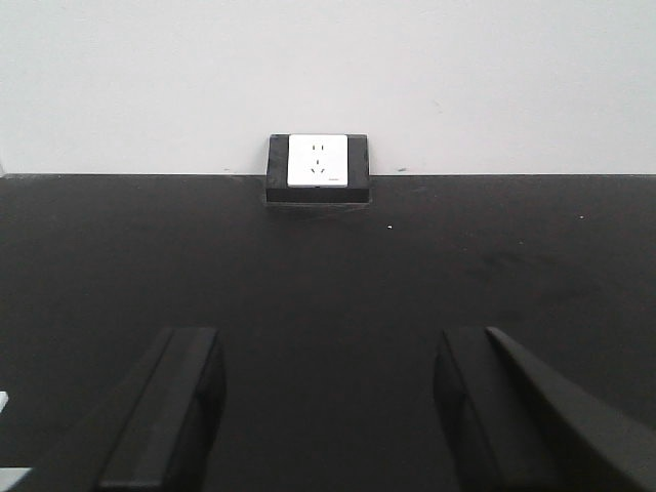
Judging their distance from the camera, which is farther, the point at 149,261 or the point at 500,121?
the point at 500,121

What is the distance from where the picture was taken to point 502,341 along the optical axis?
4.09 inches

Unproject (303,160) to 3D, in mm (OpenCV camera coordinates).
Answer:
(-38, -96, 727)

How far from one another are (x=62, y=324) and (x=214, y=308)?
151 millimetres

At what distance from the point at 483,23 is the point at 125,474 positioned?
28.12 inches

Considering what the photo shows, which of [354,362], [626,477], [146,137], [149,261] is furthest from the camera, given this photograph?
[146,137]

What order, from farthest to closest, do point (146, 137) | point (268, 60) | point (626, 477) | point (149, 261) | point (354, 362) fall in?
point (146, 137)
point (268, 60)
point (149, 261)
point (354, 362)
point (626, 477)

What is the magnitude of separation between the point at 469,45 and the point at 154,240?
488 millimetres

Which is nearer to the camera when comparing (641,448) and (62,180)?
(641,448)

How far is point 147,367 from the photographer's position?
0.096 meters

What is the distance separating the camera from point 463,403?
9.3 cm

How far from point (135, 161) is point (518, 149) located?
583 mm

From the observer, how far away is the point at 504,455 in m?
0.078

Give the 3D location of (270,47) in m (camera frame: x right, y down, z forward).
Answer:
(-0.082, -0.244, 0.694)

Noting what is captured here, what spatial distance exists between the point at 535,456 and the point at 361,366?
402 millimetres

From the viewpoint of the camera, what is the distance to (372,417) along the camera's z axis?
421mm

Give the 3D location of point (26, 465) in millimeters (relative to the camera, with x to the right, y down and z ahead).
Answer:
(-229, 179, 382)

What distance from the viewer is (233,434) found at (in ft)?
1.342

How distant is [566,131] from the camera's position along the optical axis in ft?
2.482

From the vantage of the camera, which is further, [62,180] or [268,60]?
[62,180]

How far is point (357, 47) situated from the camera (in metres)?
0.693

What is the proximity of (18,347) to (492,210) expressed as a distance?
0.579 m

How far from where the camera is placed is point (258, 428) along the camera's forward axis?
1.354 feet
